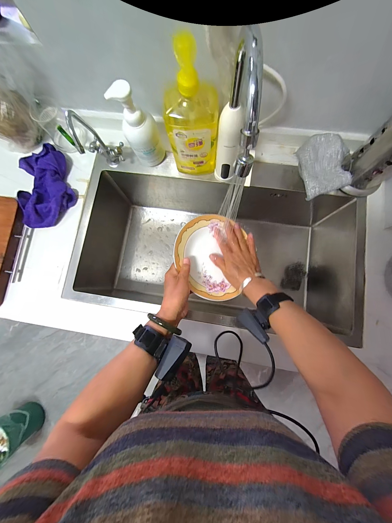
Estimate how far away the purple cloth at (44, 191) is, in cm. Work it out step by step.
Edge pixels: (47, 143), (47, 227)
Actual size ≈ 23.1 cm
Size in pixels = 227 - 143 = 84 px
Focal length ≈ 200 px
Depth = focal length * actual size / size in pixels = 200 * 23.1 / 84 = 55.0 cm
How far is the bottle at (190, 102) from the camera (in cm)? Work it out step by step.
Edge pixels: (189, 31), (189, 174)
Actual size ≈ 29.6 cm
Size in pixels = 174 - 31 = 143 px
Depth = focal length * actual size / size in pixels = 200 * 29.6 / 143 = 41.4 cm
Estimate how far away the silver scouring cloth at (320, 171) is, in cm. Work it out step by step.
Edge pixels: (316, 134), (332, 192)
Actual size ≈ 14.7 cm
Size in pixels = sqrt((332 - 316)^2 + (192 - 134)^2) = 60 px
Depth = focal length * actual size / size in pixels = 200 * 14.7 / 60 = 49.0 cm
